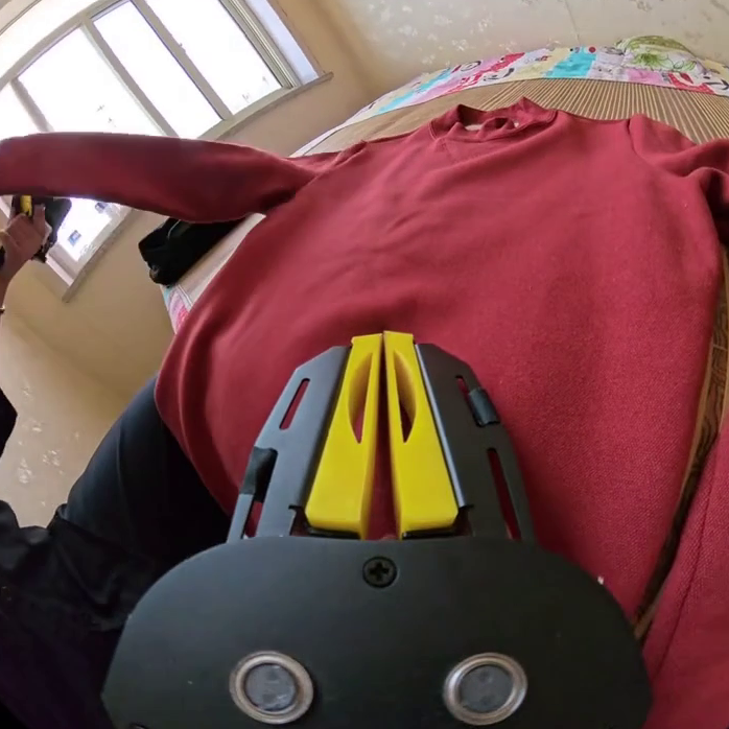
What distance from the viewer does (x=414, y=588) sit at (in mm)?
44

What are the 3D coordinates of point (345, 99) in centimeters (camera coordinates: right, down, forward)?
(-14.3, -161.0, 135.4)

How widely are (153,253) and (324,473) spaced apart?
0.783 metres

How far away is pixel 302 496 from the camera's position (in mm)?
66

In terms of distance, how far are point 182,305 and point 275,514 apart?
21.74 inches

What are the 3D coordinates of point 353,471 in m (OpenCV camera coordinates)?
(-0.003, 0.027, 0.071)

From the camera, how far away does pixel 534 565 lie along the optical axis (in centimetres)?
4.4

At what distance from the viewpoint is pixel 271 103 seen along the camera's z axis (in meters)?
1.186

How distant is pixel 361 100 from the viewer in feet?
4.583

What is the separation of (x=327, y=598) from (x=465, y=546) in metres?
0.027

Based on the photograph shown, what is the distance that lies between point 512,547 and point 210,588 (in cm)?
5.8

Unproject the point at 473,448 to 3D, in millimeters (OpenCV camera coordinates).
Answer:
(29, 23, 74)

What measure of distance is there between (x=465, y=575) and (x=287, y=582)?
32 mm

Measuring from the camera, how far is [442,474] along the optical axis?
0.069m

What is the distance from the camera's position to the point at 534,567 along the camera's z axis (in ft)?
0.142

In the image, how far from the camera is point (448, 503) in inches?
2.49

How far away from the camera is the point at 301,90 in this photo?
1.220 metres

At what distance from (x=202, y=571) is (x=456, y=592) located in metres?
0.048
